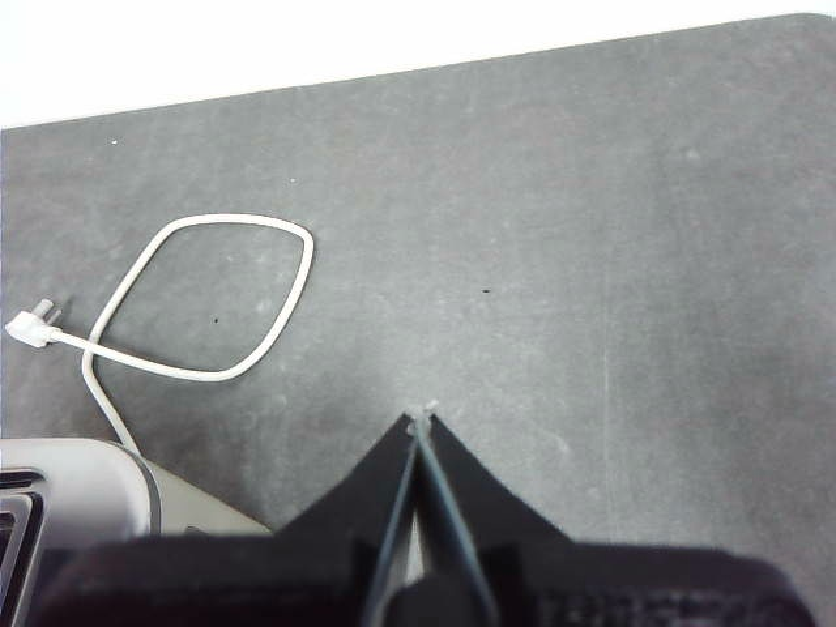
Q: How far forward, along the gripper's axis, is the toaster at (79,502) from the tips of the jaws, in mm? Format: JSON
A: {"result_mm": 70}
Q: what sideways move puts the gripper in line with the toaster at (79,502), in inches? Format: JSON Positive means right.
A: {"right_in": -5.3}
